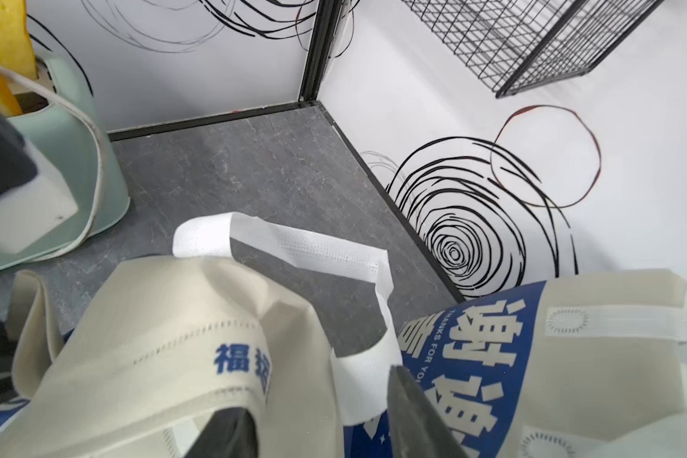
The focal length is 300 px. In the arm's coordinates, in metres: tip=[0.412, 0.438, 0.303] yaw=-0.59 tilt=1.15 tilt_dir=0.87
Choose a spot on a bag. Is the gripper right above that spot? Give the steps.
Bag: at (557, 387)
Spot straight below the gripper: (255, 440)
Error right in the image ~ 0.173 m
Error up in the image ~ 0.020 m
Image right, in the arm's axes = (cos(yaw), sin(yaw)) = (cos(-0.59), sin(-0.59)) = (0.831, -0.556)
Image up, in the arm's axes = (-sin(yaw), cos(yaw)) = (0.556, 0.831)
Move = error right * image right + error up * image up = 0.173 * (0.831, -0.556) + 0.020 * (0.556, 0.831) = (0.155, -0.080) m
New position = tip + move = (0.412, 0.438) + (0.155, -0.080) = (0.567, 0.358) m
Length of the move = sqrt(0.155**2 + (-0.080)**2) = 0.174 m
Lined up (within 0.02 m)? 0.174 >= 0.02, so no
